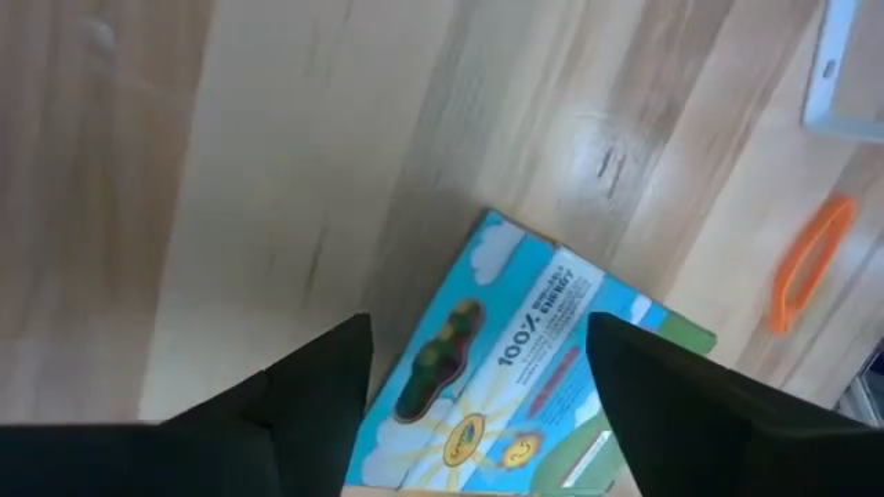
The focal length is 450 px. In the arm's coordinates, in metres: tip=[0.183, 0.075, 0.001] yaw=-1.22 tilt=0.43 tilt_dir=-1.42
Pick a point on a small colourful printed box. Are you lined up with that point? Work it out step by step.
Small colourful printed box: at (499, 343)
Spot straight below the gripper: (456, 299)
Gap right in the image ≈ 0.013 m
Gap up in the image ≈ -0.019 m
Image right, in the arm's axes = (cos(yaw), sin(yaw)) = (cos(-1.22), sin(-1.22)) = (0.344, -0.939)
Image up, in the arm's axes = (-sin(yaw), cos(yaw)) = (0.939, 0.344)
Move = gap right × image right + gap up × image up = 0.013 × (0.344, -0.939) + (-0.019) × (0.939, 0.344) = (-0.013, -0.019) m
Target = tip + move = (0.183, 0.075) + (-0.013, -0.019) = (0.170, 0.056) m
Length of the move = √((-0.013)² + (-0.019)²) = 0.023 m
Lined up (within 0.02 m)? 0.023 ≥ 0.02, so no
